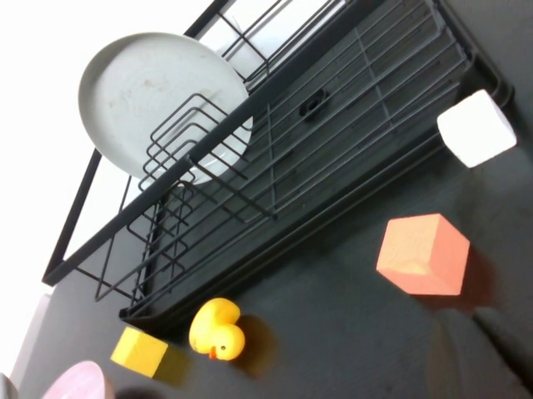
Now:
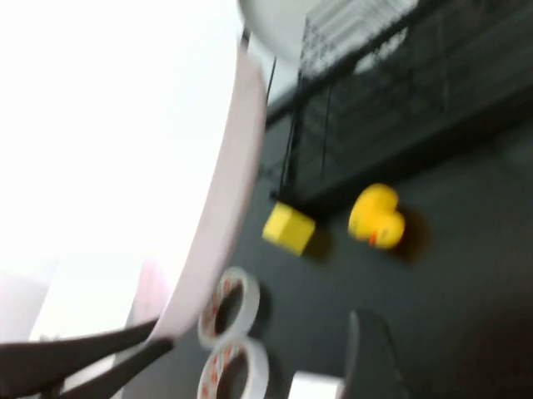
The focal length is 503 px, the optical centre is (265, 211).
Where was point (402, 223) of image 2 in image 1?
[242, 335]
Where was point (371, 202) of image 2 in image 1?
[209, 317]
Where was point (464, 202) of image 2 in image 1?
[296, 306]
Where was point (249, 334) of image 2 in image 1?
out of view
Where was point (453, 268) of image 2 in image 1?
[290, 377]
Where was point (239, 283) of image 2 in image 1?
out of view
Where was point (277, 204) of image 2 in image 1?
[126, 327]
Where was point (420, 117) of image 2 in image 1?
[255, 225]
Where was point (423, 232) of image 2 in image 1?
[263, 341]
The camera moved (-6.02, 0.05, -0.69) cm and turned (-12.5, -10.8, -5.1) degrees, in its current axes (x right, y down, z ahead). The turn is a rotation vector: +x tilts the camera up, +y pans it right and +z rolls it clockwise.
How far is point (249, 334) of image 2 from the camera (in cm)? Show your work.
Same point in image 1: out of view, so can't triangulate
Depth ≈ 54.6 cm
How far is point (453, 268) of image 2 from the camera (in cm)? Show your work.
Same point in image 1: (290, 377)
Lens distortion: small
Corrected for the turn = (290, 377) rotated by (12.5, 10.8, 5.1) degrees = (374, 270)
Shift in x = 374 − 453 = -79 px
Pixels from centre = 374 − 265 = 109 px
Depth = (focal length × move right − pixels from centre × move ahead) ÷ shift = (503 × (-6.02) − 109 × (-0.69)) ÷ (-79) = (-3028.06 − (-75.21)) ÷ (-79) = -2952.85 ÷ (-79) = 37.4 cm
